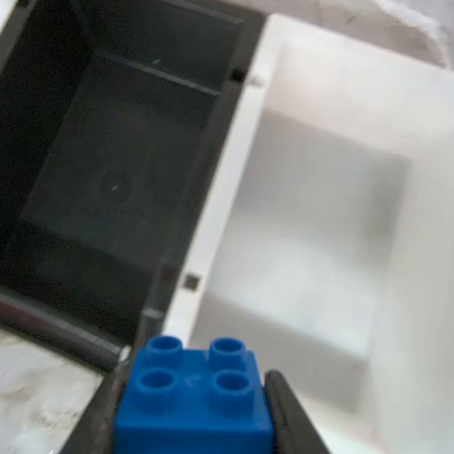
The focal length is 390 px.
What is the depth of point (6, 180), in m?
0.22
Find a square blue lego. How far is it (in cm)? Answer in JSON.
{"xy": [193, 427], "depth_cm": 7.4}
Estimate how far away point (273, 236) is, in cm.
23.7
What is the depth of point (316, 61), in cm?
19.2
